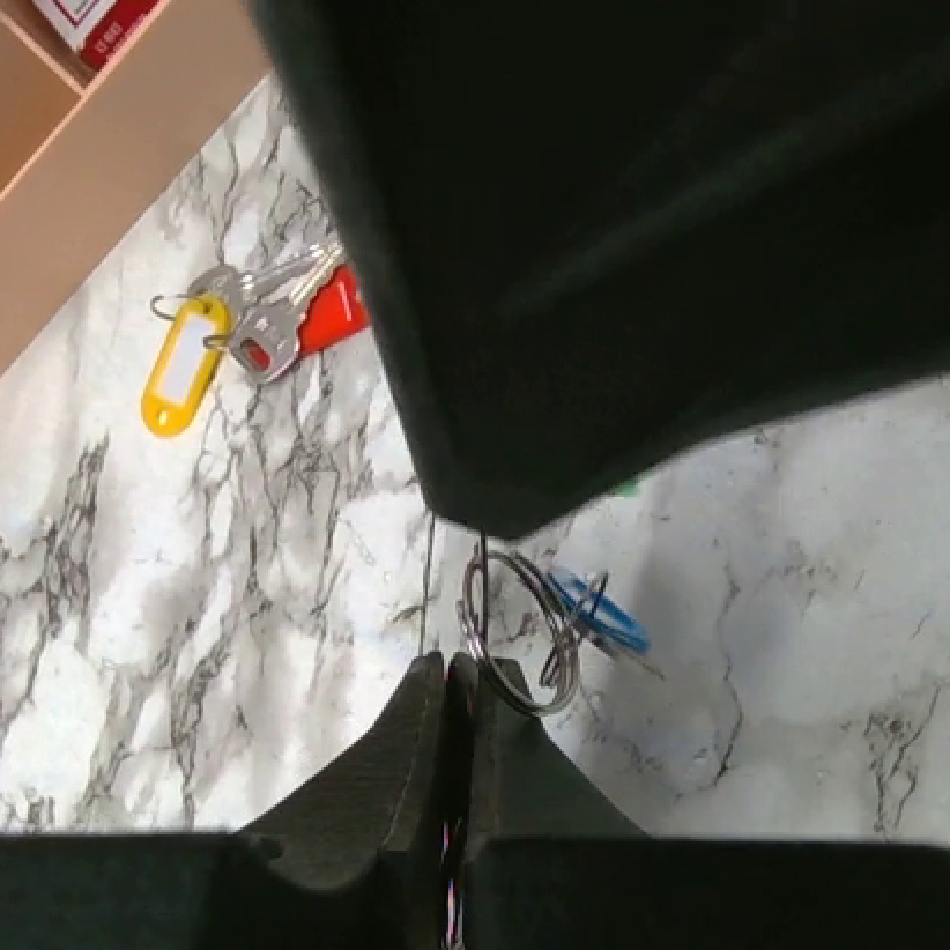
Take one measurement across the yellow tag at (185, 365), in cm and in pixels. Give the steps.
True size ≈ 4.9 cm
Endpoints: (157, 434), (214, 298)
Size in pixels = √((214 - 157)² + (434 - 298)²) = 147 px
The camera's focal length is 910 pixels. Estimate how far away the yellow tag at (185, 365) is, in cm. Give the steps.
Distance from the camera = focal length · true size / size in pixels = 910 · 4.9 / 147 = 30.3 cm
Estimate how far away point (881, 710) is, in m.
0.209
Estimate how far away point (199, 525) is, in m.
0.290
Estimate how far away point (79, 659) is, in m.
0.300
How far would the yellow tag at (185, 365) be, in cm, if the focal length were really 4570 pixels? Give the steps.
Distance from the camera = focal length · true size / size in pixels = 4570 · 4.9 / 147 = 152.3 cm
